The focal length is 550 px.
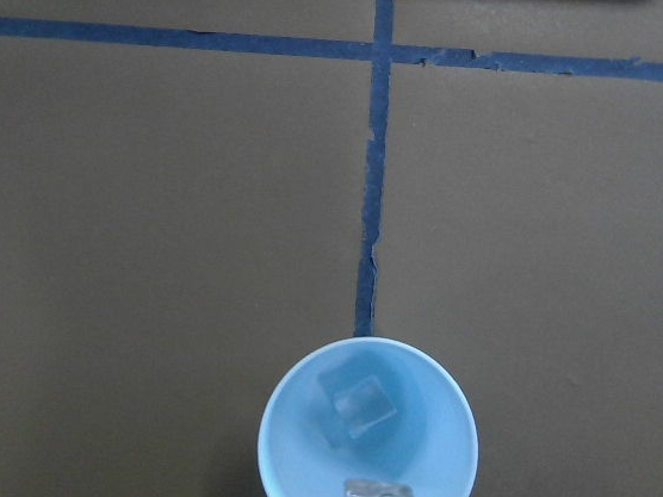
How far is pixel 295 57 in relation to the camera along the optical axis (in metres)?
0.288

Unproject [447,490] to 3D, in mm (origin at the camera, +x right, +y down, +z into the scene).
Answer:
(43, 90, 205)

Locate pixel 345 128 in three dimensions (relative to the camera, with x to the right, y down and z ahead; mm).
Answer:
(7, -63, 286)

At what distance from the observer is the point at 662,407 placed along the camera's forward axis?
27.7 cm

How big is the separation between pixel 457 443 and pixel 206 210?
163mm

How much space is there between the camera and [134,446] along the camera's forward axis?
10.75 inches

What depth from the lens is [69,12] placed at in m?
0.289

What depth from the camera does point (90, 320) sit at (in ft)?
0.911

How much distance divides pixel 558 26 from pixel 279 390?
237mm

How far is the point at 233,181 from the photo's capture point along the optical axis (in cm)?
28.3

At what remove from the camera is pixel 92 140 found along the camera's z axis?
28.4 cm

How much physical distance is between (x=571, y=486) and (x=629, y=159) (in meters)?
0.169

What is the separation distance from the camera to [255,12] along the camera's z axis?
0.290 metres

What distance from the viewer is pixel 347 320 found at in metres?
0.279

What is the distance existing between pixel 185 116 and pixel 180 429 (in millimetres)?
159

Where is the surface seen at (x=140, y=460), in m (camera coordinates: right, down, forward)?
(-0.095, 0.105, 0.272)

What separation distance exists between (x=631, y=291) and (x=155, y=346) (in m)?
0.243

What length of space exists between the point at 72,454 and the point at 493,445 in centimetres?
20.9
